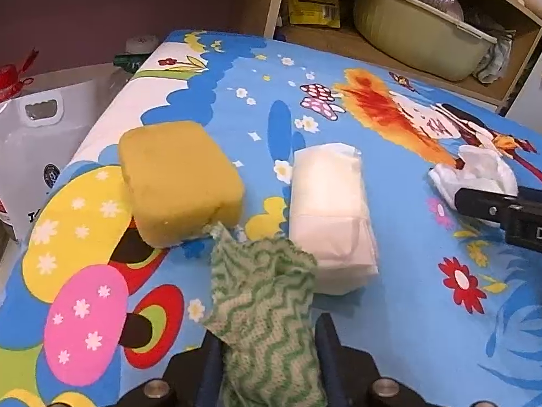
Measured against the white rice bag near 32,144, the yellow sponge falls to the right in the image.
Taking the white tissue pack as reference, the yellow sponge appears on the left side in the photo.
The depth of the crumpled green-and-white zigzag rag relative to the white rice bag near 32,144, from the camera's perspective: closer.
Left/right direction to push the yellow sponge to the crumpled green-and-white zigzag rag: right.
Pushing the white rice bag near 32,144 to the yellow sponge moves it, in depth from the camera, closer
Pushing the white tissue pack to the white rice bag near 32,144 moves it, in depth from the camera, farther
